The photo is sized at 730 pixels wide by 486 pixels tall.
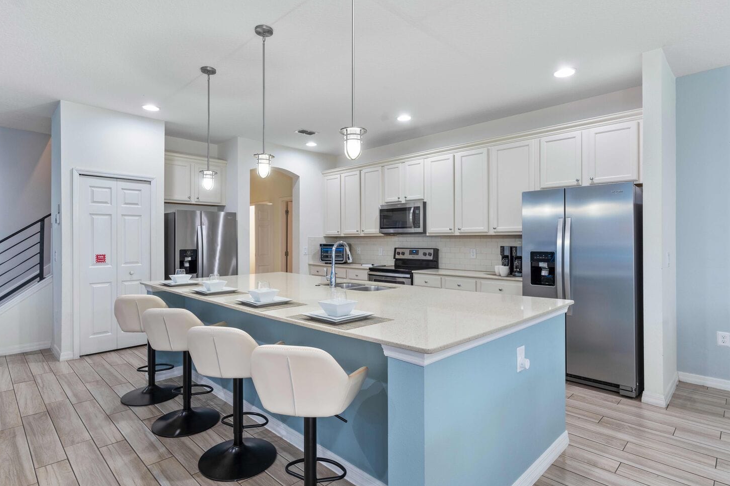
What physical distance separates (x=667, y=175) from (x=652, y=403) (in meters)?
1.77

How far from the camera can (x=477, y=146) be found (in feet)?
15.5

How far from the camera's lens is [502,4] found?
2.48 meters

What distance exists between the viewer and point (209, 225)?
5.15m

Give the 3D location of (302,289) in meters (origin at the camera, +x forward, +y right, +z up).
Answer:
(3.04, -0.47, -0.35)

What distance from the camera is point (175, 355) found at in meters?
3.75

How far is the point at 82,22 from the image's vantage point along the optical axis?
259cm

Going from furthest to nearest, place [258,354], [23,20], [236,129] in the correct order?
[236,129] → [23,20] → [258,354]

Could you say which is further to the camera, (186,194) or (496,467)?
(186,194)

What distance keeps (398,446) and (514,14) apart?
2.57 metres

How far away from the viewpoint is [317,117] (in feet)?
15.6

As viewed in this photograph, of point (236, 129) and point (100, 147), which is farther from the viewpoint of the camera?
point (236, 129)

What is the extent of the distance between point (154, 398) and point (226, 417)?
88 cm

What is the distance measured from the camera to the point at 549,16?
8.59 ft

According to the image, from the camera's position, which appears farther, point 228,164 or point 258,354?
point 228,164

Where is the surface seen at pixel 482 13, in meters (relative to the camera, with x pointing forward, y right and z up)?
(2.58, 0.73, 1.44)

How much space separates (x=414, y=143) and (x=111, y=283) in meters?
4.23

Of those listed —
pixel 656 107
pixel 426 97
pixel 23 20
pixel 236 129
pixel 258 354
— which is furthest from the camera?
pixel 236 129

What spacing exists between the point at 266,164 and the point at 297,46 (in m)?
0.89

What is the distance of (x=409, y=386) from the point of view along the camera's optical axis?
1.56 m

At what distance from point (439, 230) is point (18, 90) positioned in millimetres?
4594

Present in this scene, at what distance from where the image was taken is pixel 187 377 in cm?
279

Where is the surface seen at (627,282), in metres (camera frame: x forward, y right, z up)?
(3.31, 2.06, -0.31)
